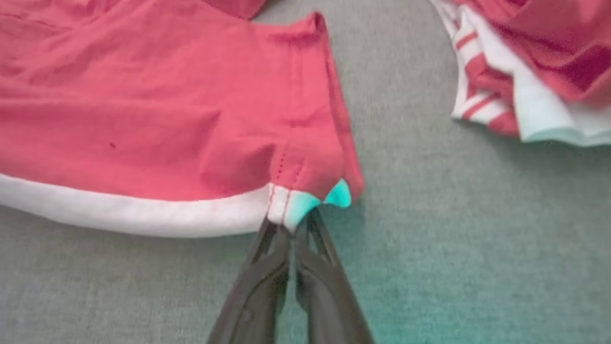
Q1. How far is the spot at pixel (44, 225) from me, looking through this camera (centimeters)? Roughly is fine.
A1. Maybe 14 cm.

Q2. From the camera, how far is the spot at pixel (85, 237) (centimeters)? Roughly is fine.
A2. It's about 13 cm away.

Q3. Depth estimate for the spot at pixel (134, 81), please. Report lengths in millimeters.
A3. It's roughly 166 mm from the lens.

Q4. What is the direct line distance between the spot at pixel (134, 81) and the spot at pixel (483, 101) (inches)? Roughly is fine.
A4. Approximately 6 in.

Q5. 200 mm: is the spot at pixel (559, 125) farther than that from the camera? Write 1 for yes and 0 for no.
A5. 0

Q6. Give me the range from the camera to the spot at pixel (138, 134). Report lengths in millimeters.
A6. The camera is 134 mm from the spot at pixel (138, 134).

